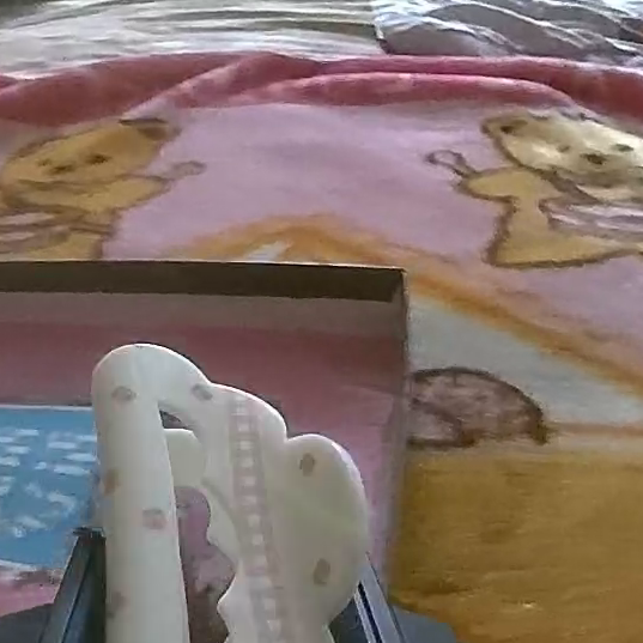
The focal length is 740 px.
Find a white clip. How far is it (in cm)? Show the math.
Pixel: (289, 498)
Edge pixels: (106, 585), (358, 576)
Span in the image = √((358 − 106)² + (585 − 576)²) = 252 px
Physical span ≈ 3.4 cm
Distance from the camera = focal length × physical span ÷ span in the image = 740 × 3.4 ÷ 252 = 10.0 cm
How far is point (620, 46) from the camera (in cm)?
57.6
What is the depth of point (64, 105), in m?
0.600
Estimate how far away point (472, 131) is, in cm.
48.2
